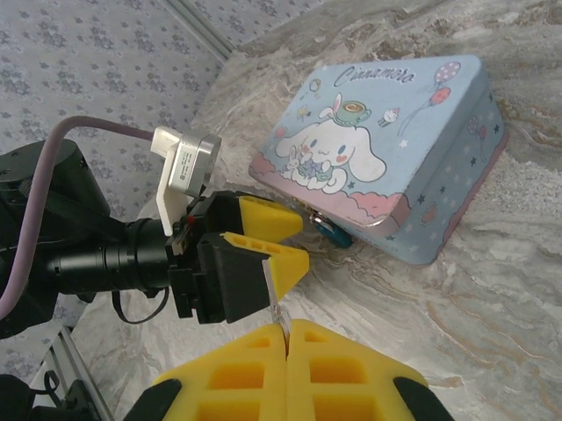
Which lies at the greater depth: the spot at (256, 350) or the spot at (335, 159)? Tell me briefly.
The spot at (335, 159), by depth.

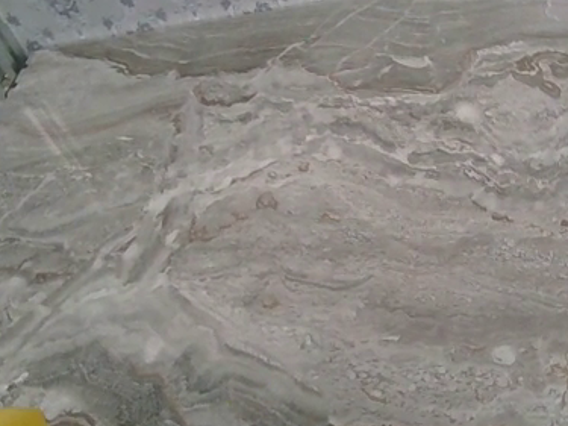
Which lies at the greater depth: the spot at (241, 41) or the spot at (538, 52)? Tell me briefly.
The spot at (241, 41), by depth.

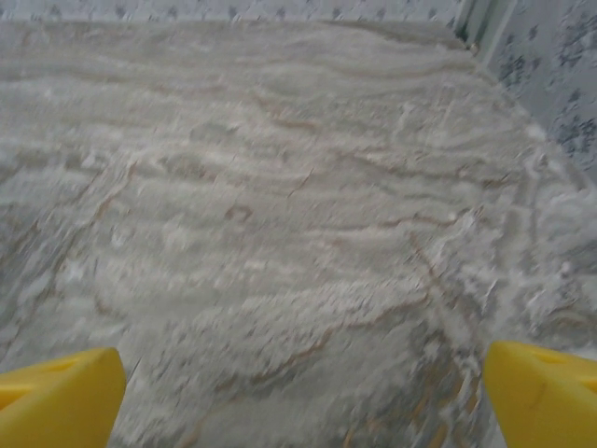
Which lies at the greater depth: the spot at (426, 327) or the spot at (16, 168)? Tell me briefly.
The spot at (16, 168), by depth.

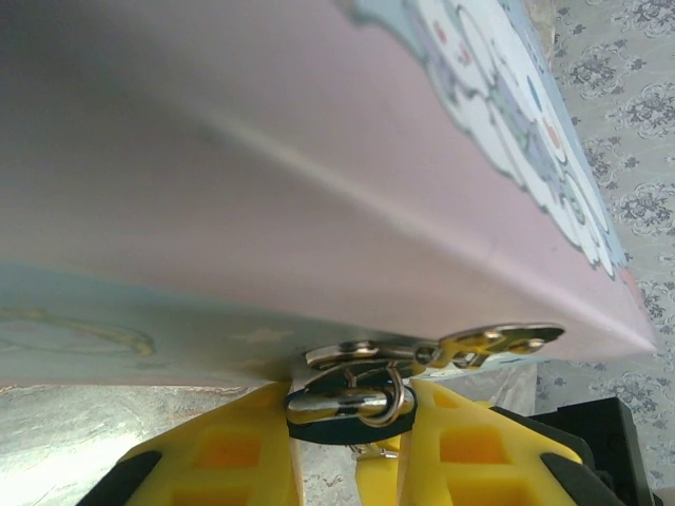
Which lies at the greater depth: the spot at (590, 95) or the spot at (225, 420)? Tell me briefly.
The spot at (590, 95), by depth.

